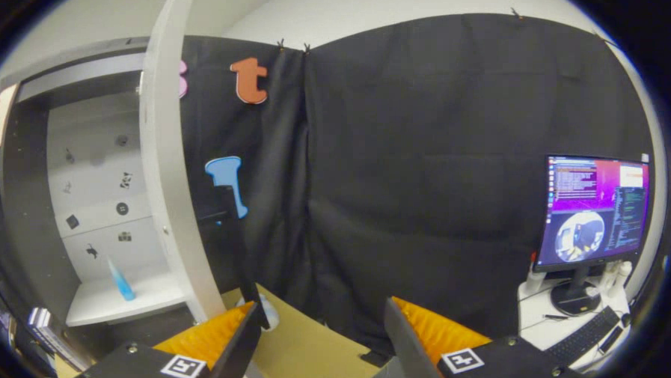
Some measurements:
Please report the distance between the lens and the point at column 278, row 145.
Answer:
The camera is 1.23 metres from the point at column 278, row 145.
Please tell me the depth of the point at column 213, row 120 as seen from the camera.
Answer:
I'd estimate 0.97 metres.
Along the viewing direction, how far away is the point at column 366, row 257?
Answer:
I'd say 1.19 metres.
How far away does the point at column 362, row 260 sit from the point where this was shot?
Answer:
It's roughly 1.21 metres from the lens.
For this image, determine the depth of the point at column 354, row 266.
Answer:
Roughly 1.25 metres.
